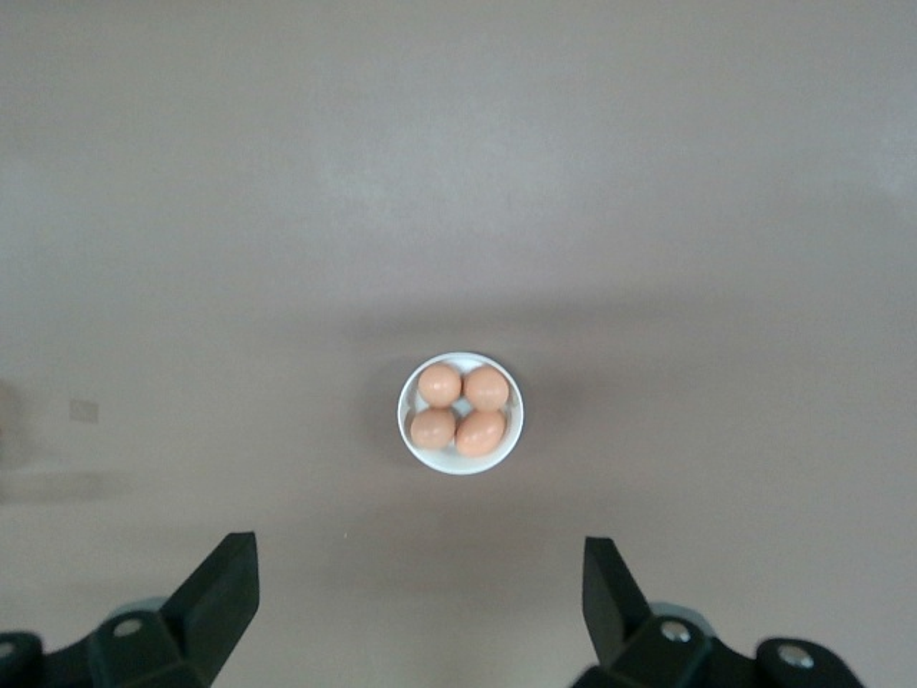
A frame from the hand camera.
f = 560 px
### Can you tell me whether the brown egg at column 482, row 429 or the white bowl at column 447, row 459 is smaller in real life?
the brown egg

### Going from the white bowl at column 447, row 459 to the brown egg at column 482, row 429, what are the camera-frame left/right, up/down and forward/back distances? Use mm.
right: 33 millimeters; up: 32 millimeters; back: 15 millimeters

